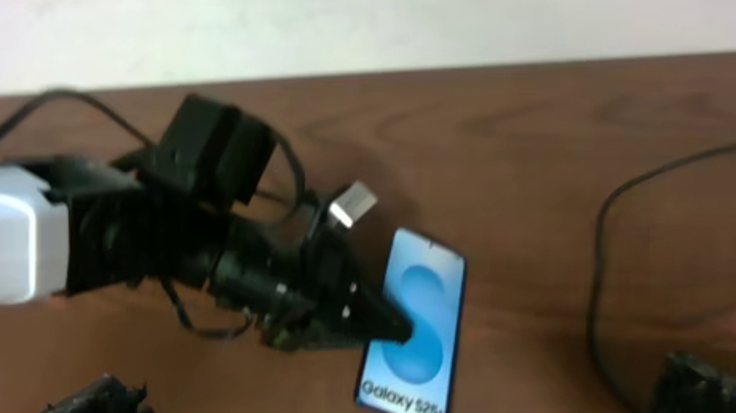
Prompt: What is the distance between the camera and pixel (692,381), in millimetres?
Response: 82 mm

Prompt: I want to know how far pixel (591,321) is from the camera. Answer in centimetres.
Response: 41.6 cm

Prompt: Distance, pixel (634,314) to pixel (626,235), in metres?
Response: 0.079 m

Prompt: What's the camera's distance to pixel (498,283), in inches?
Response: 18.0 in

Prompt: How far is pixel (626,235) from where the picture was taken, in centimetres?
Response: 45.9 cm

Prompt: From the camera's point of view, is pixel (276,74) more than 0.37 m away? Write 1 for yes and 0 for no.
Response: 1

